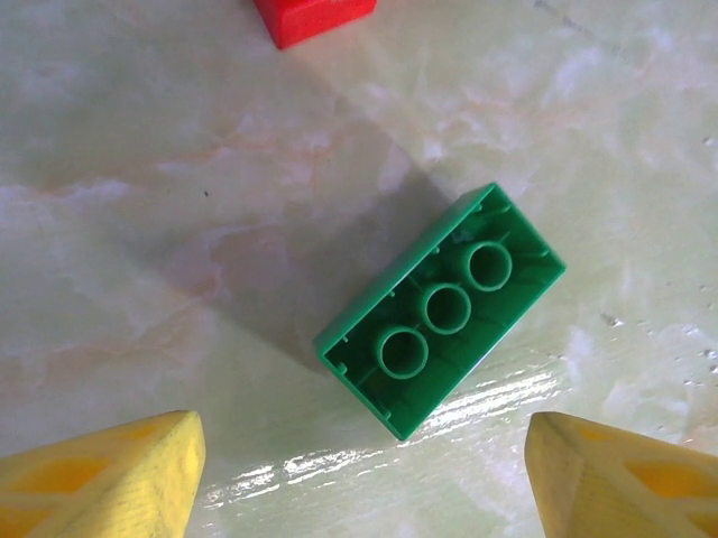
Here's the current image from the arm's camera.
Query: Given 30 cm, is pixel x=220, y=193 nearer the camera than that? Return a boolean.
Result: true
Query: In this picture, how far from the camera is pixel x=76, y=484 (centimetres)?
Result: about 6.8 cm
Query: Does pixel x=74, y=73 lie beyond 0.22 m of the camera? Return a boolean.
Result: false
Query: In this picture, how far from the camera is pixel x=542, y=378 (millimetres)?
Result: about 143 mm
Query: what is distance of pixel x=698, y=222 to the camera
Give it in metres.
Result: about 0.154 m
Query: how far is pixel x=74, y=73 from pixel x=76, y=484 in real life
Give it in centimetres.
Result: about 10.4 cm
